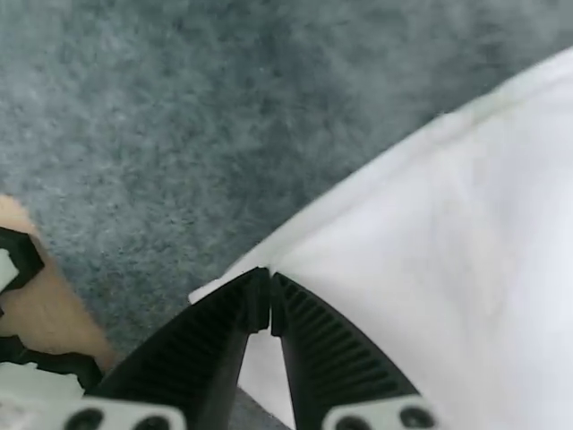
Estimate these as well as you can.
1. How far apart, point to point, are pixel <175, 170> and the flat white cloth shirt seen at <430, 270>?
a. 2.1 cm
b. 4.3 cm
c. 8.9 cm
c.
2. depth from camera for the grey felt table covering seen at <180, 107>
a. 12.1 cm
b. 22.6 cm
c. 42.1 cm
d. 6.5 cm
a.
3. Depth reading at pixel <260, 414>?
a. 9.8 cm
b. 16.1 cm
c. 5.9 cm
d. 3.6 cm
b.
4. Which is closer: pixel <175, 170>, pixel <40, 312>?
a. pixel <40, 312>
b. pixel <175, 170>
b.
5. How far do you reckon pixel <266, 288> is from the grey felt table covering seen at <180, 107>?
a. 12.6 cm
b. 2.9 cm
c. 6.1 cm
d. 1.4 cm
c.
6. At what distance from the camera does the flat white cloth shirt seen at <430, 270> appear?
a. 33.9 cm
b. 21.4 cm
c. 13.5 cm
c.
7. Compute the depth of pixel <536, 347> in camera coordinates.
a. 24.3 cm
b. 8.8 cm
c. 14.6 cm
c.
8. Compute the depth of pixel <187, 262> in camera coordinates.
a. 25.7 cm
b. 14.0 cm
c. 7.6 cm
b.
